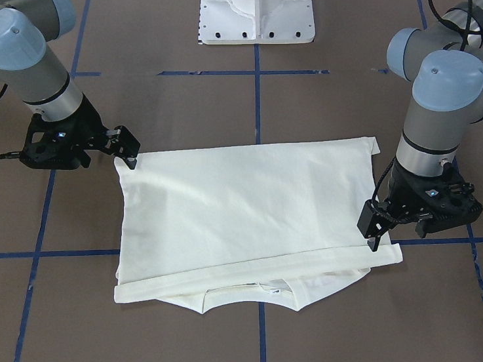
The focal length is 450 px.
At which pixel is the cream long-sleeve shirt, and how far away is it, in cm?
(204, 230), 82.9 cm
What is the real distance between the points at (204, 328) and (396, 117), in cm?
57.7
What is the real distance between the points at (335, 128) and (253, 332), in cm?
44.1
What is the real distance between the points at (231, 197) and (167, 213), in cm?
12.1
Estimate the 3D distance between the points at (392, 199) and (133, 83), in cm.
62.6
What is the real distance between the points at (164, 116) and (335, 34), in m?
0.440
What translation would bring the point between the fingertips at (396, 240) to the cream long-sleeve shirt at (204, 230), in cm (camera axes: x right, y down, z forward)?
-33.5, -0.9, 7.8
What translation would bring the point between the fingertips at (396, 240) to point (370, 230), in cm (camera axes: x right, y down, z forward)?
-5.5, -2.3, -6.7
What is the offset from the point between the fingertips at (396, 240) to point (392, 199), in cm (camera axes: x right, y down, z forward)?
-2.7, -7.1, -9.2
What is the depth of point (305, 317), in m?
0.782
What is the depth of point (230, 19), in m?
1.041
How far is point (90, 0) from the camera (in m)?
1.067
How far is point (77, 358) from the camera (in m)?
0.745
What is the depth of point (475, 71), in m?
0.515
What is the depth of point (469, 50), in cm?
61.6
